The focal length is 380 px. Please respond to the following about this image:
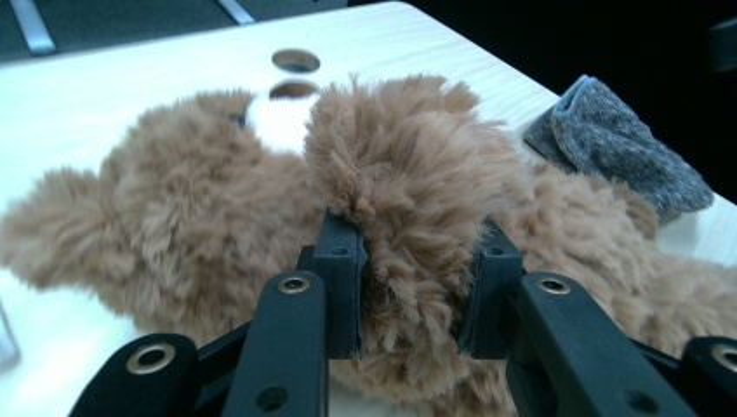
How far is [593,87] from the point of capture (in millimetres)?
328

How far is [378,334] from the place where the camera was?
87 millimetres

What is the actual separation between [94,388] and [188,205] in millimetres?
66

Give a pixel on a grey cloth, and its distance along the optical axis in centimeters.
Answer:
(621, 148), 31.7 centimeters

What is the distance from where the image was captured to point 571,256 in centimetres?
11.3

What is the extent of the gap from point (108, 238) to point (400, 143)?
86 mm

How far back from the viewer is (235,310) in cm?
10.6

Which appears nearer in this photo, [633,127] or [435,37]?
[633,127]

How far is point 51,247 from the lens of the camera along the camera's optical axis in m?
0.10

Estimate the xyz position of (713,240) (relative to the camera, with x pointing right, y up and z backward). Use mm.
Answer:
(306, -29, -329)

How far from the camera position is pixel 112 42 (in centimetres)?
141.3

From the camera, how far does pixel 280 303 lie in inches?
2.58

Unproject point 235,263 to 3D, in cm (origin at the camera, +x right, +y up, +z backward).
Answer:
(-3.6, -1.5, -10.4)

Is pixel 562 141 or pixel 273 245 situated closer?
pixel 273 245

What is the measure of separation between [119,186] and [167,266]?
0.04m

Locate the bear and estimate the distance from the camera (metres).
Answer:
(199, 200), 0.111 metres

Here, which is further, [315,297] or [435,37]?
[435,37]

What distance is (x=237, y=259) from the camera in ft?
0.34

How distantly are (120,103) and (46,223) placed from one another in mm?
238
